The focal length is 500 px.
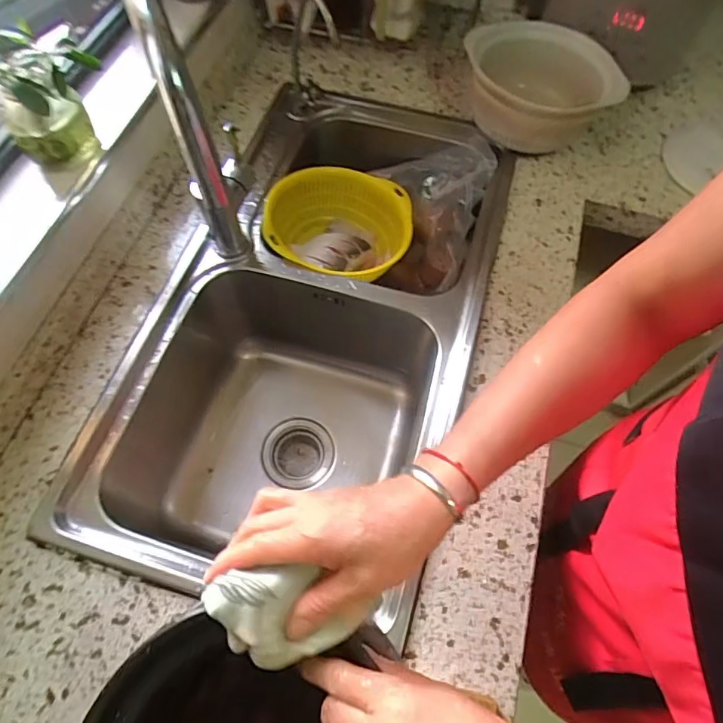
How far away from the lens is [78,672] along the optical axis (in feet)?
1.51

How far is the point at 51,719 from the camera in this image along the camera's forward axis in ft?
1.46

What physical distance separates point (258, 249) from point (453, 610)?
1.641 feet

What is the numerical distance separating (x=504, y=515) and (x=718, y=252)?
0.34 metres

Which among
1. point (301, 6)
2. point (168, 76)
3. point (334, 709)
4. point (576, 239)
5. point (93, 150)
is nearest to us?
point (334, 709)

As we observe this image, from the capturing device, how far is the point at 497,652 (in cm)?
47.5

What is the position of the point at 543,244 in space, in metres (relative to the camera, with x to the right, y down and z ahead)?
(0.253, -0.163, 0.689)

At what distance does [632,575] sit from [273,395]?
595 millimetres

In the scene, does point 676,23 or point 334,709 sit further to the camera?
point 676,23

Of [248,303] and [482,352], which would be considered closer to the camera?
[482,352]

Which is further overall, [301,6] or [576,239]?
[301,6]

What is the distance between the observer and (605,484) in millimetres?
546

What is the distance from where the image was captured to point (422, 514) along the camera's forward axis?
30.7cm

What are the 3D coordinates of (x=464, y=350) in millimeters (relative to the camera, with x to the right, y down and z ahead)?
(127, -14, 615)

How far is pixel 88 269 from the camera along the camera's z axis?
60.5cm

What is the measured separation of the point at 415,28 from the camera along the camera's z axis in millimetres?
819

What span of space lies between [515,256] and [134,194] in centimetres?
51.8

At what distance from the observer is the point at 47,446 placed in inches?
21.77

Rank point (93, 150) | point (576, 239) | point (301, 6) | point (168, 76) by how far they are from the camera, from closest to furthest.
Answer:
point (168, 76)
point (93, 150)
point (576, 239)
point (301, 6)

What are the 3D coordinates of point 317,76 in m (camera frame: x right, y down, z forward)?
(-0.073, -0.471, 0.822)

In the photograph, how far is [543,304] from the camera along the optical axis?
64.8 centimetres

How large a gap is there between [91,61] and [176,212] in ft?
0.66

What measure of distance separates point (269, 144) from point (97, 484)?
1.776 ft
